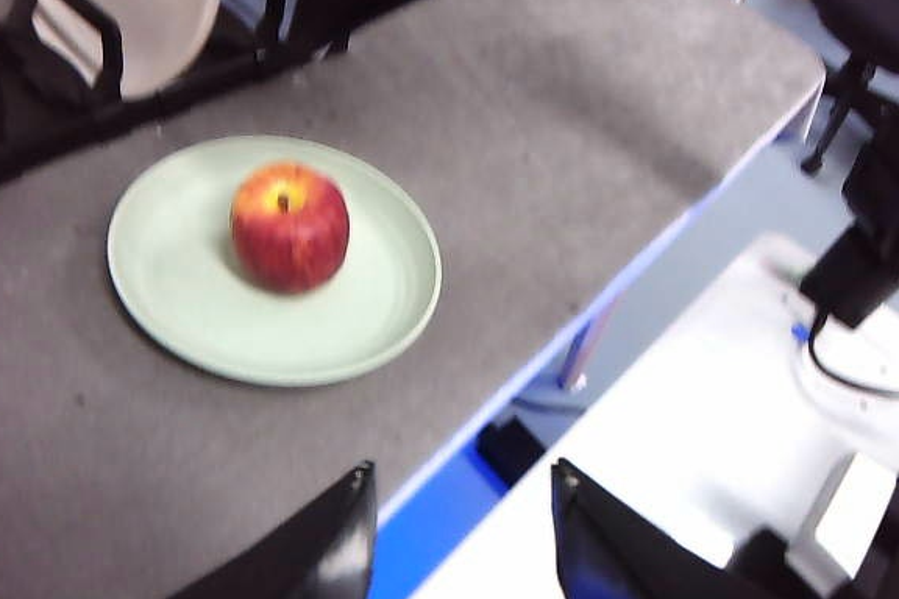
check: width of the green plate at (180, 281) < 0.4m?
Yes.
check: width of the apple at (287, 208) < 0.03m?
No.
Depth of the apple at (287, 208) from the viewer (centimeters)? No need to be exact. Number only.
41
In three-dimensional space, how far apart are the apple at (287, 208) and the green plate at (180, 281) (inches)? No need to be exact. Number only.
3
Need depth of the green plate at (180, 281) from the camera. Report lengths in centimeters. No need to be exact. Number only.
43
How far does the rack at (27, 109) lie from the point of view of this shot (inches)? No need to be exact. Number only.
19
